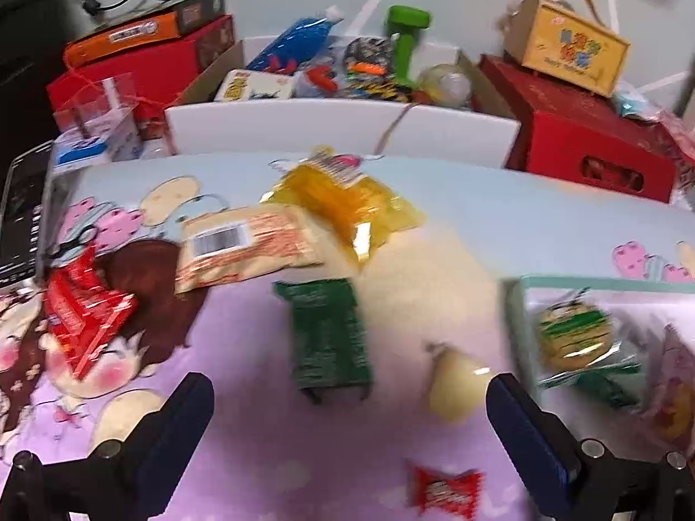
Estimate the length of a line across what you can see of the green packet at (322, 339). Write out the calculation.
Physical span ≈ 4.2 cm
Edge pixels: (291, 346), (364, 331)
Span in pixels = √((364 - 291)² + (346 - 331)²) = 75 px
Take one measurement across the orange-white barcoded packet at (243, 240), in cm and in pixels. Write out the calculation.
Physical span ≈ 4.9 cm
Edge pixels: (236, 208), (251, 277)
Span in pixels = √((251 - 236)² + (277 - 208)²) = 71 px
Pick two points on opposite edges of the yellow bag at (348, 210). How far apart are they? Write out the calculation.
Physical span ≈ 9.2 cm
Edge pixels: (288, 171), (389, 236)
Span in pixels = √((389 - 288)² + (236 - 171)²) = 120 px
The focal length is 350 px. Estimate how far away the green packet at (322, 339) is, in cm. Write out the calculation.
Depth = focal length × physical span / span in pixels = 350 × 4.2 / 75 = 19.6 cm
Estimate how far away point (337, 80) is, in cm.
47.3
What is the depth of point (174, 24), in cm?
34.0
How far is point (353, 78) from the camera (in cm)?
48.1
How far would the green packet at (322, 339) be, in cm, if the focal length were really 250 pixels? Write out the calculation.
Depth = focal length × physical span / span in pixels = 250 × 4.2 / 75 = 14.0 cm
